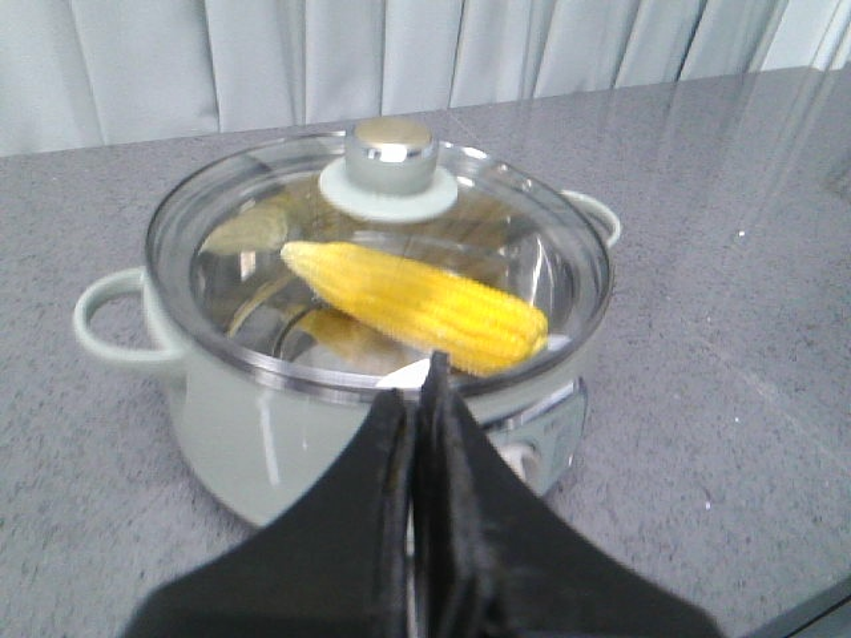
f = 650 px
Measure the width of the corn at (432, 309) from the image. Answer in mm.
41 mm.
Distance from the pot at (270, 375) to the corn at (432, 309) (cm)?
8.3 cm.
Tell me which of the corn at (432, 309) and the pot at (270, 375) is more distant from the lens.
The corn.
